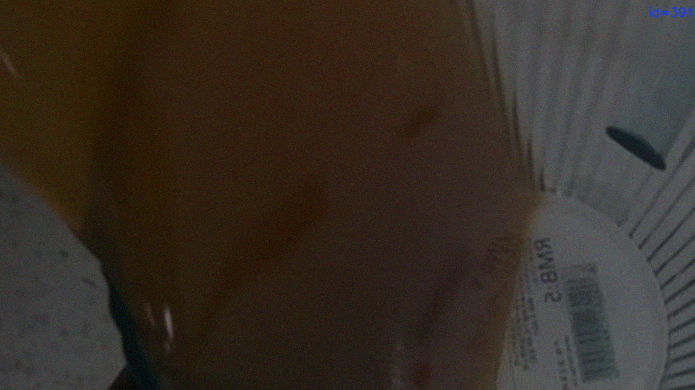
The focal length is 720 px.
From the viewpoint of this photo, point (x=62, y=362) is twenty-nine centimetres away.
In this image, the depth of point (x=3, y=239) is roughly twenty-six centimetres.
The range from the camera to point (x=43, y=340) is twenty-eight centimetres.
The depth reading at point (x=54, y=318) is twenty-eight centimetres.
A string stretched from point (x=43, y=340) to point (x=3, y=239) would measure four centimetres.
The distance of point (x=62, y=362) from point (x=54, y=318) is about two centimetres.
